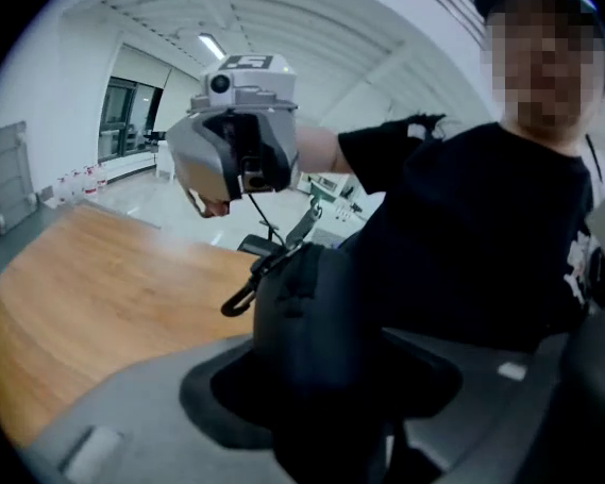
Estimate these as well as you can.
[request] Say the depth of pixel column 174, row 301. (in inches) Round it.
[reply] 14
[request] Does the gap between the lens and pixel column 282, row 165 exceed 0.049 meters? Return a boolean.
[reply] True
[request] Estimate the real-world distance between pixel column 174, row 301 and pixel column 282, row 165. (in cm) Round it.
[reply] 47
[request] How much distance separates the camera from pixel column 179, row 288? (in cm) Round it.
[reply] 38
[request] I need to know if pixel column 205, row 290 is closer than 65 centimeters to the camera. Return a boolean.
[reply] True
